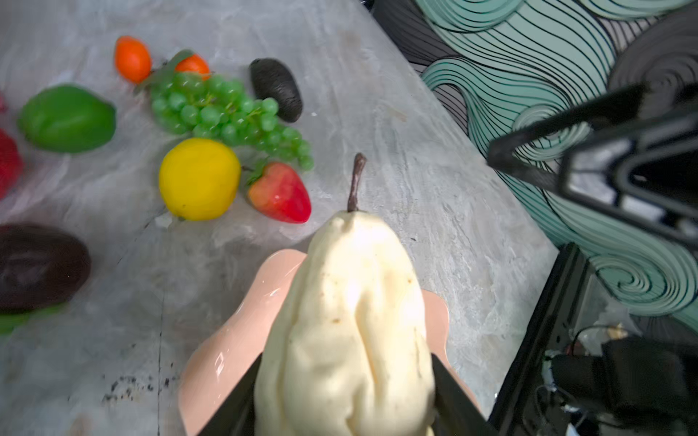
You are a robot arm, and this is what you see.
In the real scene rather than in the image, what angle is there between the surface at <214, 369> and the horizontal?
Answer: 51 deg.
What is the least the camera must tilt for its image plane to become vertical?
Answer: 55 deg.
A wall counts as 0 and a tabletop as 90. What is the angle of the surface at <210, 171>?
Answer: 74 deg.
